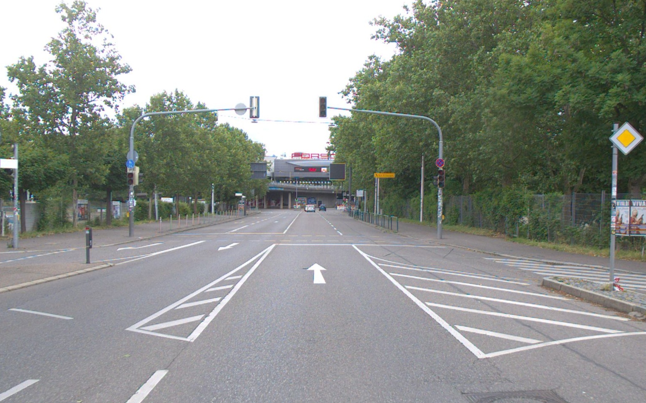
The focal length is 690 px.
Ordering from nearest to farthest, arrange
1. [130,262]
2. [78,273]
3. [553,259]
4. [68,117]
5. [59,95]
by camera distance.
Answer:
[78,273] < [130,262] < [553,259] < [59,95] < [68,117]

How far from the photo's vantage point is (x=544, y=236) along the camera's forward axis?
101 ft

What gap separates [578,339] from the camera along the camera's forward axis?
815cm

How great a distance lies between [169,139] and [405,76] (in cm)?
2058

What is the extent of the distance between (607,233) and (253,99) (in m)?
17.4

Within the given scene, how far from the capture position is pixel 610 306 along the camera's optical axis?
11.3 metres

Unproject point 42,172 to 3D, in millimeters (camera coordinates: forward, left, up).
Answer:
(30145, 12273, 1221)

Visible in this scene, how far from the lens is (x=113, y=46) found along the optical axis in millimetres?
35778

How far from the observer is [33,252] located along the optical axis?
75.7 feet

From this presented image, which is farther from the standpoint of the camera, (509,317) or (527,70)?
(527,70)

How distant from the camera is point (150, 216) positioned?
54631mm

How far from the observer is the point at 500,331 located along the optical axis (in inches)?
343

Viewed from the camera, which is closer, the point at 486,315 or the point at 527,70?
the point at 486,315

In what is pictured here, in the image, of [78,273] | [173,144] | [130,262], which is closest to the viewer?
[78,273]

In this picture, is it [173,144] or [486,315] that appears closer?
[486,315]

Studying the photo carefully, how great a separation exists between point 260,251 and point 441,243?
10162mm

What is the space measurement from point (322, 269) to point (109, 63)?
902 inches

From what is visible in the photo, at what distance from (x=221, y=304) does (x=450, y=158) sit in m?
29.9

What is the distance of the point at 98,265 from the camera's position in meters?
17.1

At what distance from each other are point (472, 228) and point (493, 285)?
2645 centimetres

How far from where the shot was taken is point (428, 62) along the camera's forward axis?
131 ft

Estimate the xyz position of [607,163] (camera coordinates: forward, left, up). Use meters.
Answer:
(25.14, -10.48, 1.31)

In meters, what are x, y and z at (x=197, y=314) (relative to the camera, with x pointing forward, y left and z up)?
(9.90, 1.81, -1.55)
